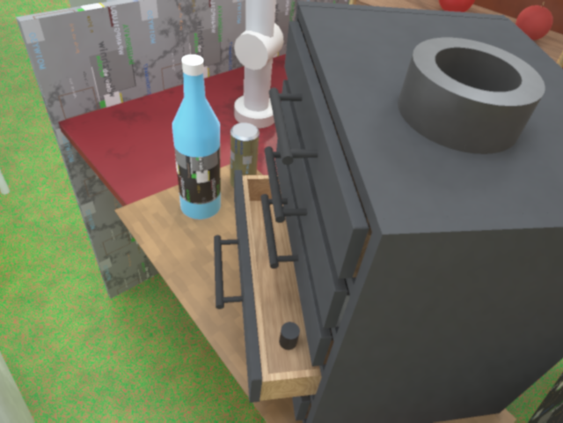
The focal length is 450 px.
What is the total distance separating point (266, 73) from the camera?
997mm

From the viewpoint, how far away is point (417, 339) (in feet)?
1.387

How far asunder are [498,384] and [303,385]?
0.248 metres

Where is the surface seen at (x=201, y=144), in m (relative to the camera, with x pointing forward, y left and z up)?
(0.733, 0.128, 0.107)

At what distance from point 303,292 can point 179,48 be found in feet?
2.658

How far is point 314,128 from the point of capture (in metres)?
0.438

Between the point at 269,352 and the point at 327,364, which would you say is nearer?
the point at 327,364

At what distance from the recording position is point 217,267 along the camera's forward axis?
0.618 meters

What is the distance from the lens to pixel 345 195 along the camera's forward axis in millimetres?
346

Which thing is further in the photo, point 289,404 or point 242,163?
point 242,163

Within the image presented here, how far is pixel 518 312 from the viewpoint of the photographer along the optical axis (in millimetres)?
411

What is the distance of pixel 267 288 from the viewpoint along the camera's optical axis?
64.3 centimetres

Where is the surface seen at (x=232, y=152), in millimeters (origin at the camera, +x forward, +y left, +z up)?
(856, 92, 112)

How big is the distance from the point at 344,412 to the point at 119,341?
1054 millimetres

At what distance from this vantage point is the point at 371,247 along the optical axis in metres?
0.320

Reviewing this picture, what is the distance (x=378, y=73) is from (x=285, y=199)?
0.219 m
